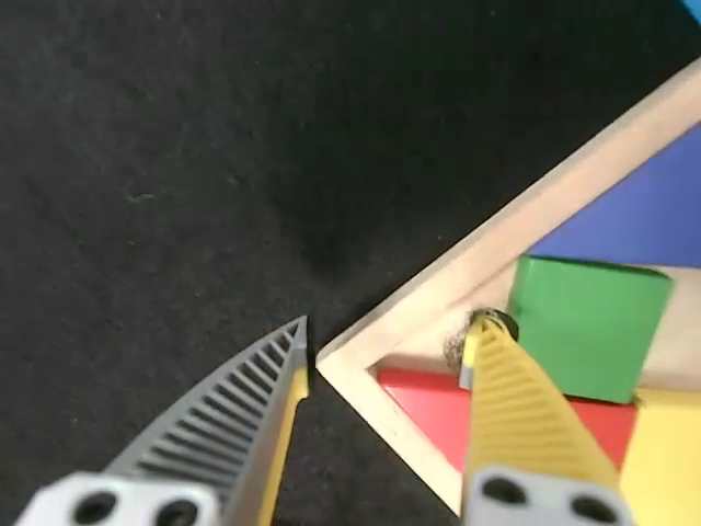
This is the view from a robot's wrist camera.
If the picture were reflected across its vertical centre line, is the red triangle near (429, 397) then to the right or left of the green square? right
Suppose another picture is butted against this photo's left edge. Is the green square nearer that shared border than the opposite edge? no
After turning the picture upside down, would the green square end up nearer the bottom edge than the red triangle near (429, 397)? yes
